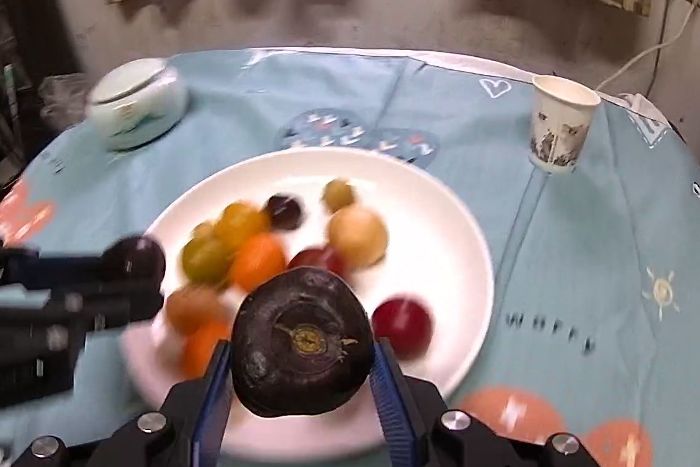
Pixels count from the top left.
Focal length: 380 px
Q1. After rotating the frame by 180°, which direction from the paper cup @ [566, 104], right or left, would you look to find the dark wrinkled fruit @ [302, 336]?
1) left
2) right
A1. 2

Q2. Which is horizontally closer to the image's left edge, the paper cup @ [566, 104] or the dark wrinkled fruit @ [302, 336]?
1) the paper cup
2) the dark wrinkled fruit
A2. 2

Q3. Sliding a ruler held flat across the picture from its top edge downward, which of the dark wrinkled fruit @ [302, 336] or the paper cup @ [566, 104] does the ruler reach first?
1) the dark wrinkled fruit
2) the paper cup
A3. 2

